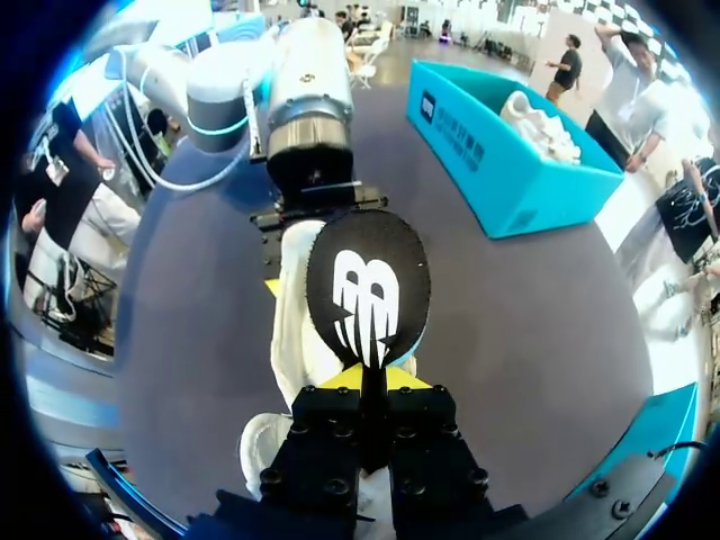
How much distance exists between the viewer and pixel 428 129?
373mm

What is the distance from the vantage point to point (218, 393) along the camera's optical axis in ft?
0.658

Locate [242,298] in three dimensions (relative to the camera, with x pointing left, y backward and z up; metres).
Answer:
(0.161, -0.253, -0.026)

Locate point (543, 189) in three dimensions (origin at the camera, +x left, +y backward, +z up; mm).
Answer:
(-195, -211, 101)

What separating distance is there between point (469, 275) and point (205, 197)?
1.487 ft

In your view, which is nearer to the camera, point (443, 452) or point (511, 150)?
point (443, 452)

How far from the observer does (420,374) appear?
0.223 m

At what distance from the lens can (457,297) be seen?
260 millimetres

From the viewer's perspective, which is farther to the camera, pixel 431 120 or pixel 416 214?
pixel 431 120

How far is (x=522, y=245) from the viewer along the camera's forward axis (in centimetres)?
29.6

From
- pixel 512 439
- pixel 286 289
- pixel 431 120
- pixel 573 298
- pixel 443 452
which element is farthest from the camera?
pixel 431 120

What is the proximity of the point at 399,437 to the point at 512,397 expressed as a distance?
22.1 cm

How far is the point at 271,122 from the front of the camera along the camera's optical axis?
0.630 ft

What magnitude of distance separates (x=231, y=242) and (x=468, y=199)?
0.352m

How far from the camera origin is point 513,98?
13.28 inches

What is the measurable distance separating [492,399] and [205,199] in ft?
1.727

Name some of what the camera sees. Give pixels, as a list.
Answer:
- shoe (295, 338)
- insole (370, 286)

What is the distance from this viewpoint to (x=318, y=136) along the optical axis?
0.138m
